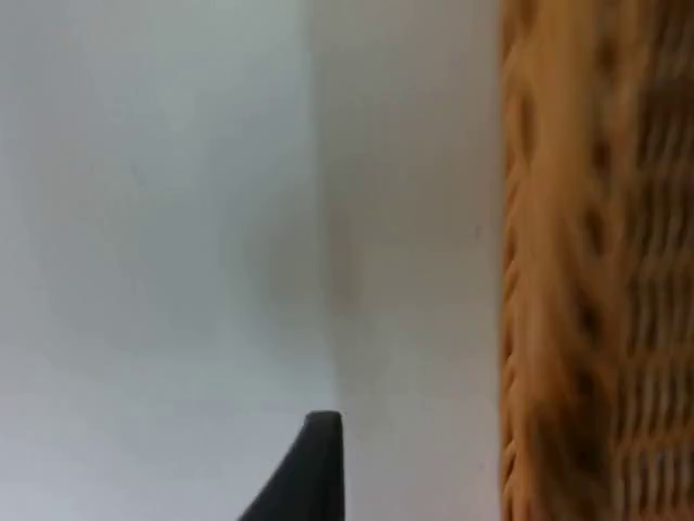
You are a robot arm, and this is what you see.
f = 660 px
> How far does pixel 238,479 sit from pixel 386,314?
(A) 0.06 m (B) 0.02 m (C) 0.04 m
(A)
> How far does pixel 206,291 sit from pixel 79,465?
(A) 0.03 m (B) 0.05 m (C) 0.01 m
(B)
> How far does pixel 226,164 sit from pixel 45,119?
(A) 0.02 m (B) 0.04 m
(B)
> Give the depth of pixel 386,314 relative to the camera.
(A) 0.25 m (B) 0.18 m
(B)
